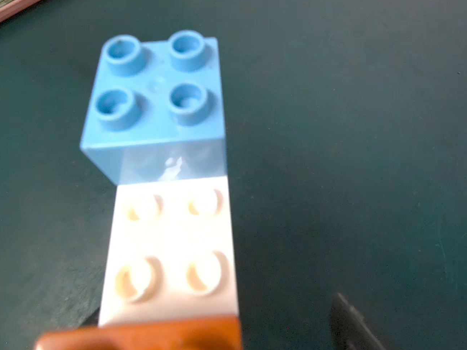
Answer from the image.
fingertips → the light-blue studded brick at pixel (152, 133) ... 73 mm.
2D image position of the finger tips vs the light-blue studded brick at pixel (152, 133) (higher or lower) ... Lower.
